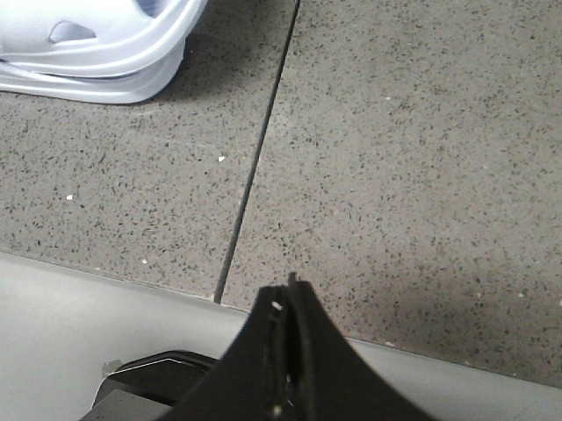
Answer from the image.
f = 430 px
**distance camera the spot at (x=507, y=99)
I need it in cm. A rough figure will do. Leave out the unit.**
27

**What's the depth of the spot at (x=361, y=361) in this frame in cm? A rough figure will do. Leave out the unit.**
8

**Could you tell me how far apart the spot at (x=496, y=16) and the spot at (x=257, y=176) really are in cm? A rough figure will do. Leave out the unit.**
19

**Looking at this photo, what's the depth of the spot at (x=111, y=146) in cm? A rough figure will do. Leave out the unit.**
29

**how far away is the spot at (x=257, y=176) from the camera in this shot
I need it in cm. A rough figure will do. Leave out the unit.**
27

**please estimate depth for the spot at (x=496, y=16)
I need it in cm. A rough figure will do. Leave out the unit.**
29

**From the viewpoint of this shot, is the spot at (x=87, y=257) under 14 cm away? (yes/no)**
no

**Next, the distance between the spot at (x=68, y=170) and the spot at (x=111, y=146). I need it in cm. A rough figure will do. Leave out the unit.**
3

